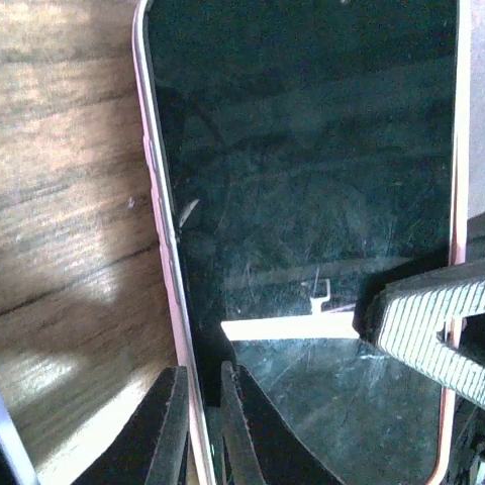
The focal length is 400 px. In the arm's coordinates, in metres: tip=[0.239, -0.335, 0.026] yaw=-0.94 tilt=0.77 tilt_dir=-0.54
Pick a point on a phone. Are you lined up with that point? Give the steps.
Phone: at (306, 121)
Where the gripper would land if lowered vertically: (195, 385)
Offset right in the image ≈ 0.023 m
Offset up in the image ≈ 0.064 m
Image right, in the arm's axes = (cos(yaw), sin(yaw)) = (cos(-0.94), sin(-0.94)) = (0.590, -0.808)
Image up, in the arm's axes = (-sin(yaw), cos(yaw)) = (0.808, 0.590)
Move = offset right × image right + offset up × image up = 0.023 × (0.590, -0.808) + 0.064 × (0.808, 0.590) = (0.065, 0.019) m
Target = tip + move = (0.239, -0.335) + (0.065, 0.019) = (0.304, -0.316) m
Length of the move = √(0.065² + 0.019²) = 0.068 m
Lined up (within 0.02 m)? 0.068 ≥ 0.02, so no
